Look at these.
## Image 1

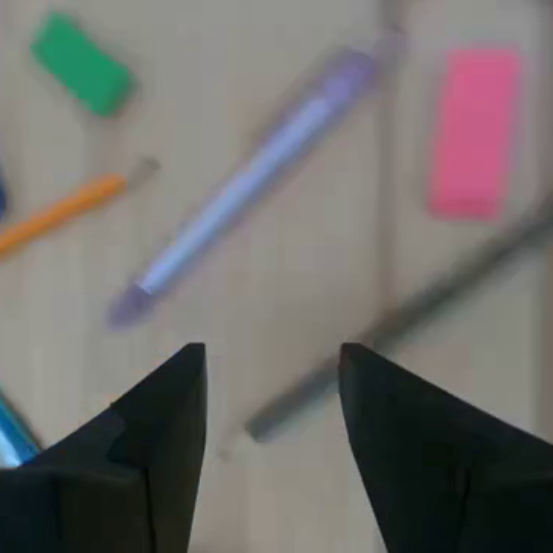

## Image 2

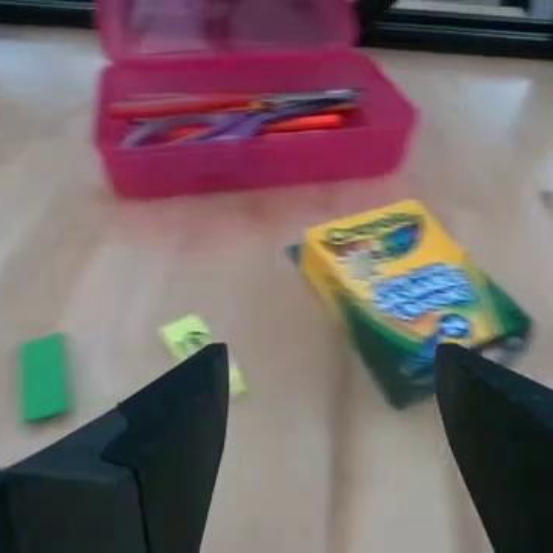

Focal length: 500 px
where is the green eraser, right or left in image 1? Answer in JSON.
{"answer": "left"}
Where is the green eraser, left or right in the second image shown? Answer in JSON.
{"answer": "left"}
